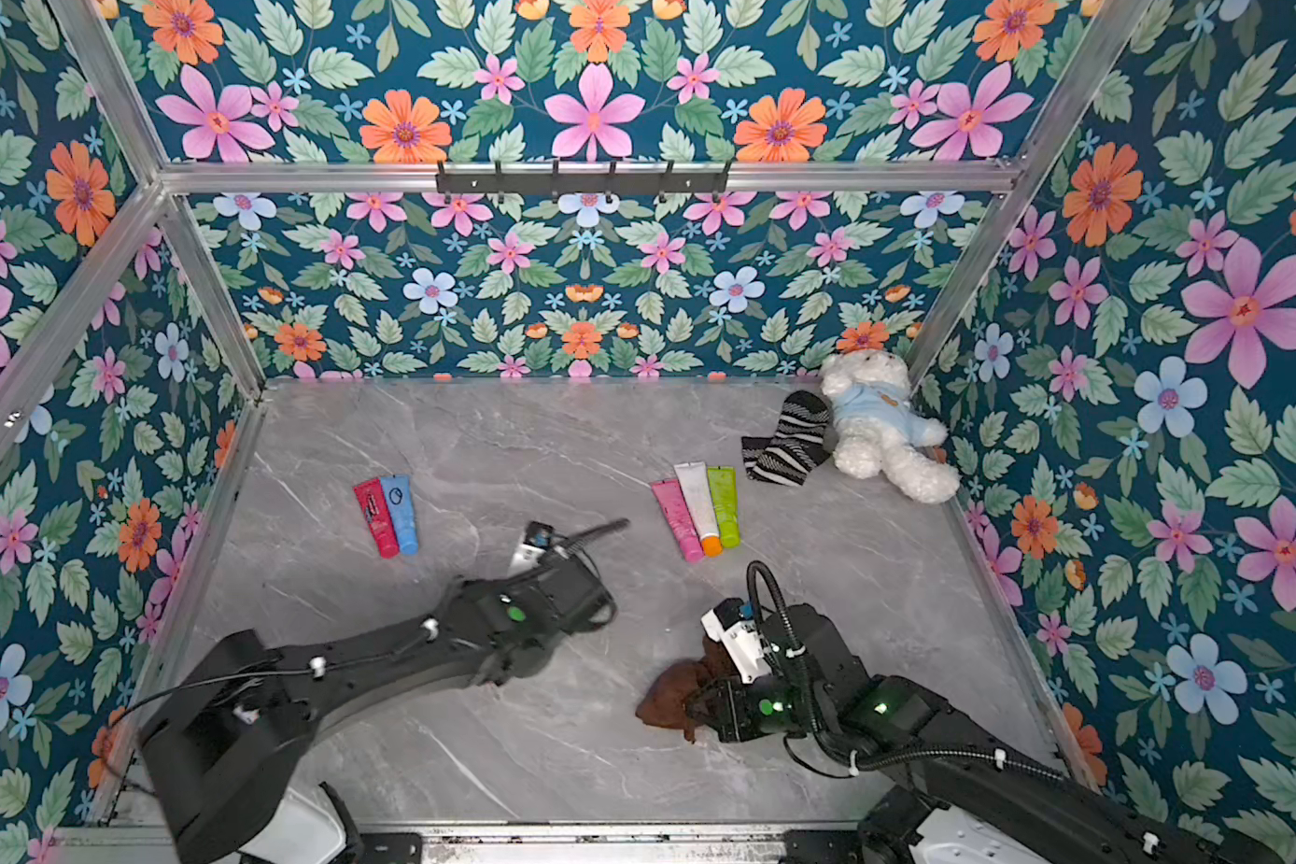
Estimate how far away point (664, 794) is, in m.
0.806
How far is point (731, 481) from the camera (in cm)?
107.9
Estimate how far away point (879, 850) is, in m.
0.654
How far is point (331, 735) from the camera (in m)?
0.470
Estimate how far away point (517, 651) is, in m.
0.592
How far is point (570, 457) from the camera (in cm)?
111.6
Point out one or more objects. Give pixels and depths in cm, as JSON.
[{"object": "green Curaprox toothpaste tube", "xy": [723, 479], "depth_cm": 108.2}, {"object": "white tube orange cap", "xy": [697, 486], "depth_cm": 106.2}, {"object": "white teddy bear", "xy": [880, 432], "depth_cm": 104.6}, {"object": "striped black white sock", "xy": [805, 437], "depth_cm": 111.8}]
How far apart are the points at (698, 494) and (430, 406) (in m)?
0.480
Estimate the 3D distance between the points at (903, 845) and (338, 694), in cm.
54.2
